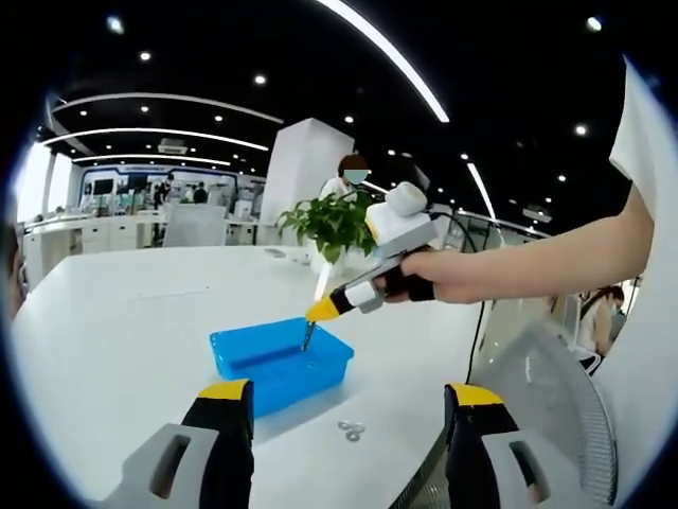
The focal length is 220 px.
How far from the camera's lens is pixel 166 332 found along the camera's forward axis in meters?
0.287

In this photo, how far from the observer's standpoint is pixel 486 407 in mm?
72

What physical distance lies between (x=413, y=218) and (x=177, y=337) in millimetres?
405

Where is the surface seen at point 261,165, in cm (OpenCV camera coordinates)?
(-216.7, -268.7, 460.2)

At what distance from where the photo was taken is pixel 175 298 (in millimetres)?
405

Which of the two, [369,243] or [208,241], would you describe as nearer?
[369,243]

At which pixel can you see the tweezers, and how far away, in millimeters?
[308,333], 287 millimeters

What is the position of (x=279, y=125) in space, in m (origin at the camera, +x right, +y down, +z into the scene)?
(-1.334, -2.818, 3.299)

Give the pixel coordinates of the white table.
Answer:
(127,317)

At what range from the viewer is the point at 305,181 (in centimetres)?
305.1

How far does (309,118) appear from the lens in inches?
110.13

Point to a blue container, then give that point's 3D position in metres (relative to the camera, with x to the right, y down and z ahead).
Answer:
[281,360], at (-0.108, 0.128, 0.319)

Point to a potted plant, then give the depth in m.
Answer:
(334, 223), 0.709 m

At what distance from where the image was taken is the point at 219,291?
0.510 m

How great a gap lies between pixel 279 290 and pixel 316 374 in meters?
0.405

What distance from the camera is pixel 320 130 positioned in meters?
2.906

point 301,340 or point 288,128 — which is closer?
point 301,340

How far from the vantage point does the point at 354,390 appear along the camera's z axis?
29.1 centimetres

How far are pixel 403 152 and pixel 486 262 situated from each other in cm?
434.0

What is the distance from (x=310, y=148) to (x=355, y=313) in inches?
124.49

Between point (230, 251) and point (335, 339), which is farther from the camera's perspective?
point (230, 251)
